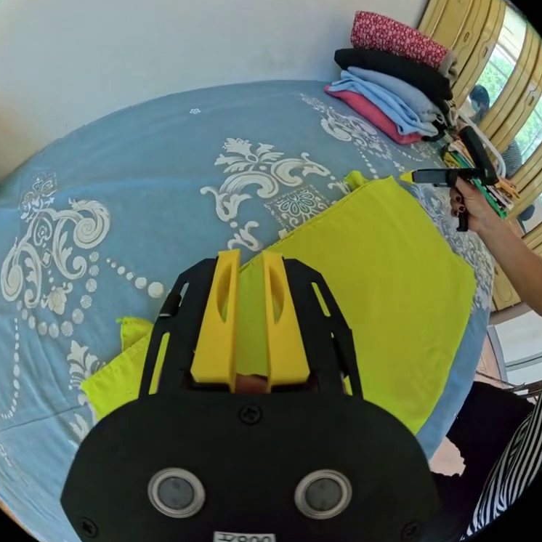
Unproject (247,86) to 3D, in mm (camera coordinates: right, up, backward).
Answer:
(-58, 550, -455)

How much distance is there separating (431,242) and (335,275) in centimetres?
26.0

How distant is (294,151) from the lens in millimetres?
373

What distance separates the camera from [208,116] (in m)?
0.357

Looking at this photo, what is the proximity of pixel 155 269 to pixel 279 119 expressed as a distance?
0.437 metres

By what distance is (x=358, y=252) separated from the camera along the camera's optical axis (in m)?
0.292

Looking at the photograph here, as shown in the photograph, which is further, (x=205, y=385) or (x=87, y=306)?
(x=87, y=306)

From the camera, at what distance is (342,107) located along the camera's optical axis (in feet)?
1.796

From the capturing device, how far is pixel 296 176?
345mm

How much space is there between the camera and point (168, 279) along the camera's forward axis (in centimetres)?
23.0

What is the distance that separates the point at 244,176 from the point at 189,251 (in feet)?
0.519

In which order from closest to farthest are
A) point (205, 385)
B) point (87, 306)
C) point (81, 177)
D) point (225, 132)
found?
point (205, 385), point (87, 306), point (81, 177), point (225, 132)

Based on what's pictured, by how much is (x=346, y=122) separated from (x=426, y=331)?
0.586 metres

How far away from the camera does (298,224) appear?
305 millimetres

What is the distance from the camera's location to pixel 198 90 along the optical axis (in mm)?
396

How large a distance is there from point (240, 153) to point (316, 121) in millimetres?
280

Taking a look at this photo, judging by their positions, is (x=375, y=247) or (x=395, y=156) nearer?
(x=375, y=247)

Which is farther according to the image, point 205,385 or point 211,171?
point 211,171

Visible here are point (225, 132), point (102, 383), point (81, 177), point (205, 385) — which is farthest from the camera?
point (225, 132)

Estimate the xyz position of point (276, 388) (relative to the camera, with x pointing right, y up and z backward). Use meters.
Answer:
(0.002, -0.040, -0.064)

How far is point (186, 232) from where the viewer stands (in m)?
0.257

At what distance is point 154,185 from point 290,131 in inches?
12.65

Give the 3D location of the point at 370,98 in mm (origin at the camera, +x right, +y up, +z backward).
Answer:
(338, 546, -474)
